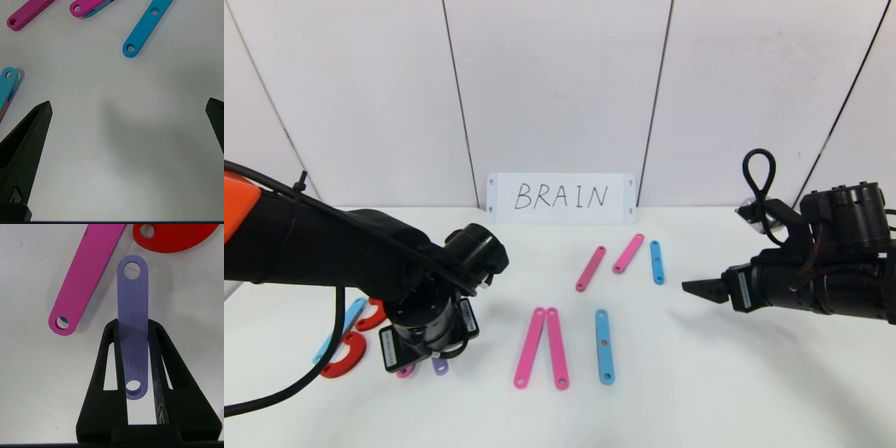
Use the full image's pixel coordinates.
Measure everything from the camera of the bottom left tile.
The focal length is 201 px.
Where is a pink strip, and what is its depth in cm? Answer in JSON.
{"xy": [84, 279], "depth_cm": 13.1}
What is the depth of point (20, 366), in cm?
16.4
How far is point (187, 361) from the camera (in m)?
0.155
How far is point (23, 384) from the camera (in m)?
0.169
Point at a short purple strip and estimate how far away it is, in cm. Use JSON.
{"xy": [133, 317], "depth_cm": 11.7}
